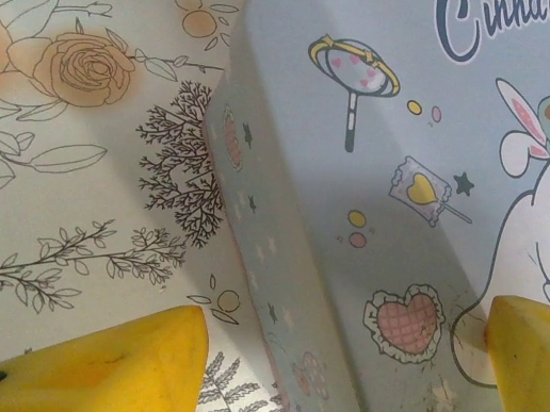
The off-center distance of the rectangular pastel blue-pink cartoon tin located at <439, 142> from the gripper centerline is 2.2 cm to the right.
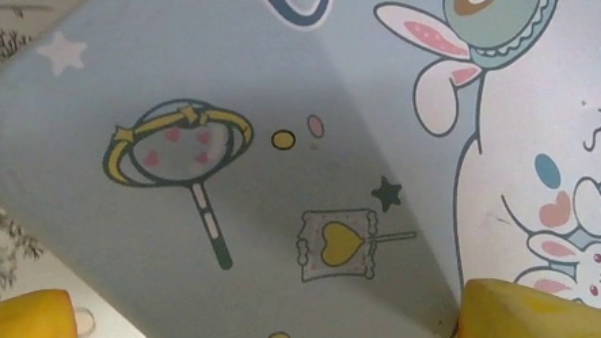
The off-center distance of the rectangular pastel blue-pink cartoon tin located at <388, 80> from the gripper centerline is 2.1 cm to the right.
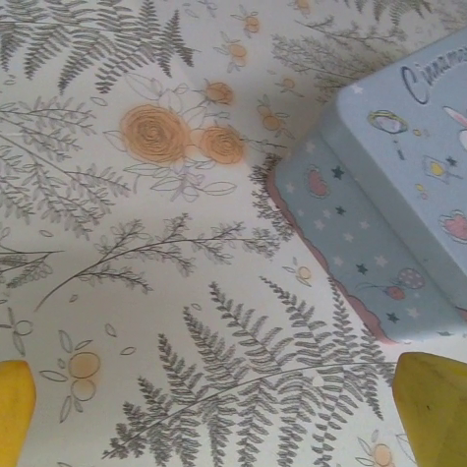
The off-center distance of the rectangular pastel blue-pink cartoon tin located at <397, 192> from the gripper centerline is 7.8 cm to the right.
